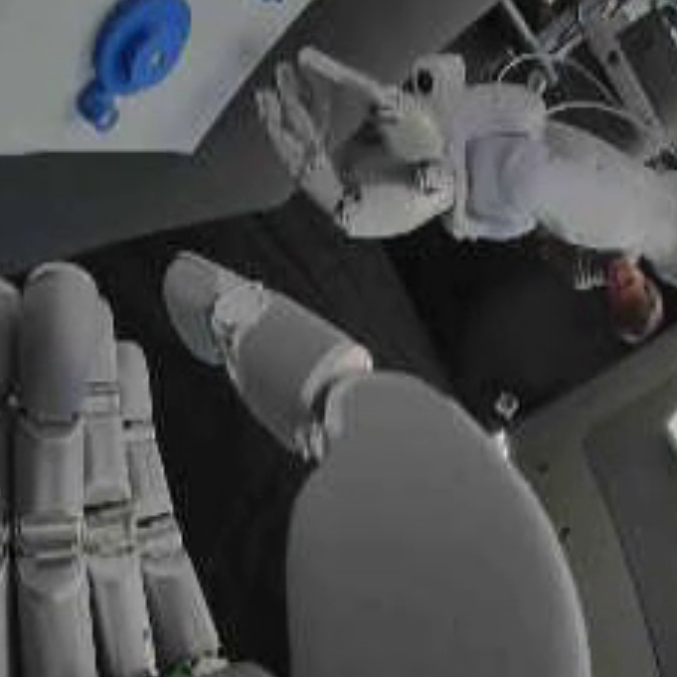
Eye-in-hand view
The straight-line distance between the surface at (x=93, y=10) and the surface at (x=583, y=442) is two thousand seven hundred sixty-six millimetres.
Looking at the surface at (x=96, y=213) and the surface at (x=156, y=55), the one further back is the surface at (x=96, y=213).
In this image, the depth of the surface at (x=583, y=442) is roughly two thousand two hundred ninety-five millimetres.
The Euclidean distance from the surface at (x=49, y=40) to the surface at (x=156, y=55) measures sixty-three millimetres.
